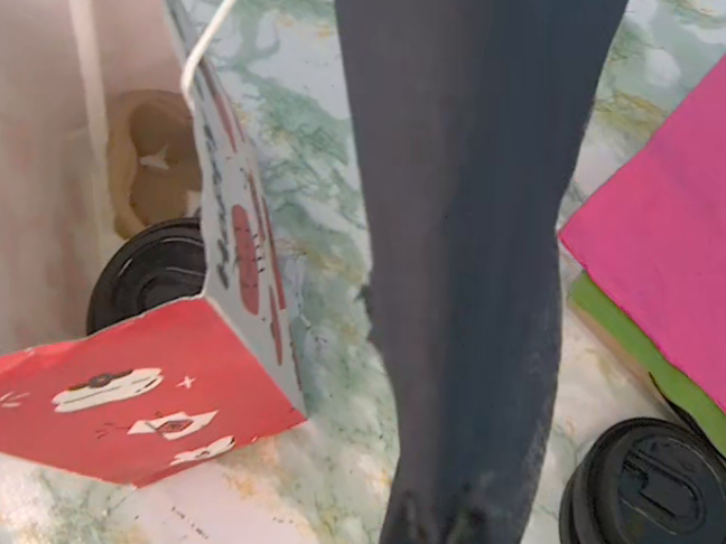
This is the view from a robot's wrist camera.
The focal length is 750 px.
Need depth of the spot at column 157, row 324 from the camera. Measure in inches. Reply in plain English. The spot at column 157, row 324 is at a depth of 10.4 inches.
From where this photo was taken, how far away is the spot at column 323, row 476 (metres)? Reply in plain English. The depth of the spot at column 323, row 476 is 0.494 metres.
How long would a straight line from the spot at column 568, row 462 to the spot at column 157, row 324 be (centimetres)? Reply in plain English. The distance from the spot at column 568, row 462 to the spot at column 157, row 324 is 30.2 centimetres.
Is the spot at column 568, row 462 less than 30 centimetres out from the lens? no
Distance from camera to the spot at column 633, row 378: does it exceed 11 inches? yes
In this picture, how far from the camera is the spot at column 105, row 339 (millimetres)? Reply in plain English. In this image, the depth of the spot at column 105, row 339 is roughly 260 millimetres.
